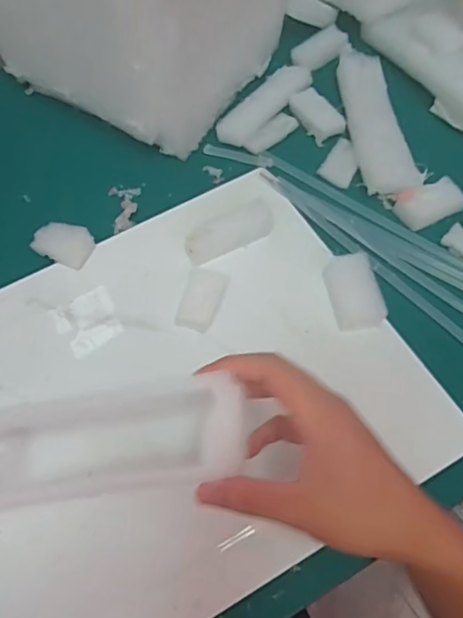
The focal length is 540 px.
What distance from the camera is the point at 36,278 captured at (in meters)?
0.45

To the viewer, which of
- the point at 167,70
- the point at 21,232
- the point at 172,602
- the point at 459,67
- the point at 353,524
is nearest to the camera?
the point at 353,524

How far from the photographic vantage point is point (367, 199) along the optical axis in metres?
0.50

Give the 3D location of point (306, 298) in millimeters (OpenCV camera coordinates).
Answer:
(61, -8, 443)

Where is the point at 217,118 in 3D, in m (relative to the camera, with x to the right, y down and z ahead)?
(-0.014, -0.189, 0.538)

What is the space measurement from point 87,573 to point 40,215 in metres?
0.31

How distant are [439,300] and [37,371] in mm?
332

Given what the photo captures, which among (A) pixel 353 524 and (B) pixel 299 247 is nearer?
(A) pixel 353 524

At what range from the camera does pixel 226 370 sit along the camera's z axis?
305 mm

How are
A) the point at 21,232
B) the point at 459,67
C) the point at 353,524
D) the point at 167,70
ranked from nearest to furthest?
the point at 353,524
the point at 167,70
the point at 21,232
the point at 459,67

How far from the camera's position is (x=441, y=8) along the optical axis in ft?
1.83

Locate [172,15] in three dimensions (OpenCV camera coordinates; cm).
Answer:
(-4.3, -21.4, 39.6)

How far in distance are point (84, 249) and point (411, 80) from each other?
37.4 centimetres

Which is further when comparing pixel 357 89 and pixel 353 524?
pixel 357 89

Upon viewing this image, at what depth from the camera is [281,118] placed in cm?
53.9

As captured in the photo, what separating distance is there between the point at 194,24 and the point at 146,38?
4.6 cm

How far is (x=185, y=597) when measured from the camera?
0.34 meters

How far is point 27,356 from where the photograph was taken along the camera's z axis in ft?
1.36

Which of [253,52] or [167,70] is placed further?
[253,52]

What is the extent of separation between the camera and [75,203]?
0.50m

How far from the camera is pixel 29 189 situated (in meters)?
0.51

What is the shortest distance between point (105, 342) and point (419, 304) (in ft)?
0.85

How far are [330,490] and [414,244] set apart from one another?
0.892 feet
